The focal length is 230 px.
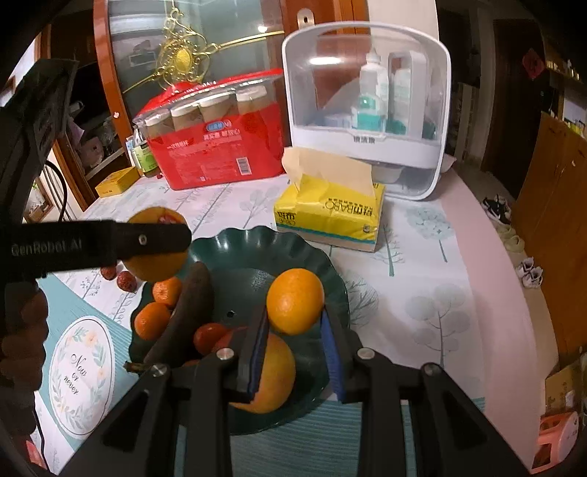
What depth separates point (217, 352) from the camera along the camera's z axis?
78 mm

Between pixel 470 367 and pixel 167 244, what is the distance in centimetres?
28.2

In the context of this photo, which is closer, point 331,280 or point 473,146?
point 331,280

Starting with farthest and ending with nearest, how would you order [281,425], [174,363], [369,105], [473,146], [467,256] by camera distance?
[473,146], [369,105], [467,256], [174,363], [281,425]

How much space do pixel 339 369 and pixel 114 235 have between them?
10.1 cm

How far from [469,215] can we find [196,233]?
18.62 inches

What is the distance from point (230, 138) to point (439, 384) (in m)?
0.430

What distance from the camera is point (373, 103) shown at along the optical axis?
10.43 inches

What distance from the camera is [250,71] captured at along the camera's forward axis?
43.5cm

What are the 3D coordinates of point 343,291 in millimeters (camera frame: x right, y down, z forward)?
(46, 37, 207)

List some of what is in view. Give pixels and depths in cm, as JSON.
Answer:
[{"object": "dark green bowl", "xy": [293, 246], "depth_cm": 26.2}, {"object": "yellow tissue pack", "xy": [330, 217], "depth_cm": 25.8}, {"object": "big orange-pink fruit", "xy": [275, 374], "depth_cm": 13.1}, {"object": "dark long fruit", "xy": [183, 312], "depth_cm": 19.5}]

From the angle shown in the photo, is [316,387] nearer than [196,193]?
Yes

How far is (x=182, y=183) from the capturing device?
0.445 meters

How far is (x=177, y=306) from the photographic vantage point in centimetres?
20.0

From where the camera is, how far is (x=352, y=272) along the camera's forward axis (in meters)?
0.255

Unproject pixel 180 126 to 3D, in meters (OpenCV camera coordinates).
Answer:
(-0.218, -0.242, 0.341)

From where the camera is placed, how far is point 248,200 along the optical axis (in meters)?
0.388

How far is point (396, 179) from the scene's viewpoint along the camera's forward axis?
0.342m
